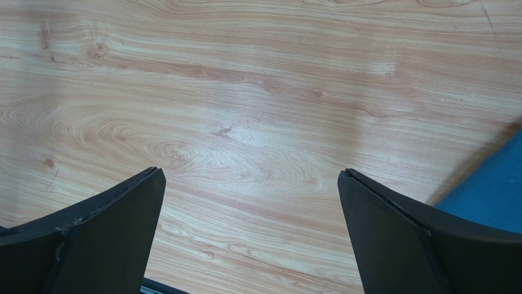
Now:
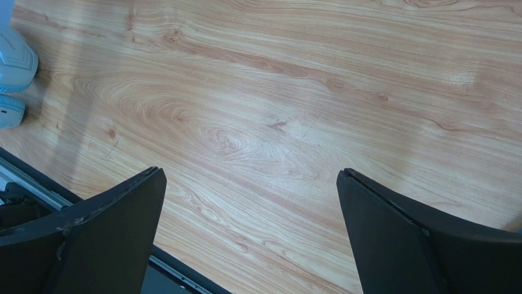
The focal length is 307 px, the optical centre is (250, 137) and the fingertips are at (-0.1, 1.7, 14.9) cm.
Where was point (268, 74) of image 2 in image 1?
[205, 82]
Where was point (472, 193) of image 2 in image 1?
[405, 171]
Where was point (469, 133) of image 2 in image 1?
[396, 118]
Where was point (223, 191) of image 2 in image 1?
[180, 204]
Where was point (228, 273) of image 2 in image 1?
[200, 281]
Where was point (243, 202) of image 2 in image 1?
[202, 211]
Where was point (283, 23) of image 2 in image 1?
[211, 28]
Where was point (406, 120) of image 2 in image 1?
[341, 112]
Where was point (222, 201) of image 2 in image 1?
[181, 214]
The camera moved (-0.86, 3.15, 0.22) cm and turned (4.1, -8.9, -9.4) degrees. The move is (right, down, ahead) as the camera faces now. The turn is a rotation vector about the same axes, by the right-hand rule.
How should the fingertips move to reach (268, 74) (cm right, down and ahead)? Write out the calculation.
Same point in image 1: (205, 82)
Lens distortion: small
Without the rotation = (205, 82) rotated by (-4.1, 8.9, 9.4) degrees = (261, 102)
Disparity in y = 102 − 74 = 28 px
Pixels from centre = 102 − 137 = -35 px
Depth = (focal length × move down − pixels from centre × move ahead) ÷ disparity = (307 × 3.15 − (-35) × 0.22) ÷ 28 = (967.05 − (-7.7)) ÷ 28 = 974.75 ÷ 28 = 34.8 cm
Right of the camera = (x − centre x) × depth ÷ focal length = (268 − 250) × 34.8 ÷ 307 = 2.0 cm
Down from the camera = (y − centre y) × depth ÷ focal length = (74 − 137) × 34.8 ÷ 307 = -7.1 cm
From the fingertips = (right, down, depth) − fingertips = (2.0, -7.1, 34.8) − (-0.1, 1.7, 14.9) = (2.1, -8.8, 19.9) cm
Would closing now pinch that exact spot? no
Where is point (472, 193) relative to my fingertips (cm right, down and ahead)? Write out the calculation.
Same point in image 1: (405, 171)
Lens distortion: small
Without the rotation = (405, 171) rotated by (-4.1, 8.9, 9.4) degrees = (462, 230)
Disparity in y = 230 − 193 = 37 px
Pixels from centre = 230 − 137 = 93 px
Depth = (focal length × move down − pixels from centre × move ahead) ÷ disparity = (307 × 3.15 − 93 × 0.22) ÷ 37 = (967.05 − 20.46) ÷ 37 = 946.59 ÷ 37 = 25.6 cm
Right of the camera ≈ 18.8 cm
Down from the camera ≈ 4.8 cm
From the fingertips = (right, down, depth) − fingertips = (18.8, 4.8, 25.6) − (-0.1, 1.7, 14.9) = (18.9, 3.1, 10.7) cm
Would closing now pinch that exact spot? no
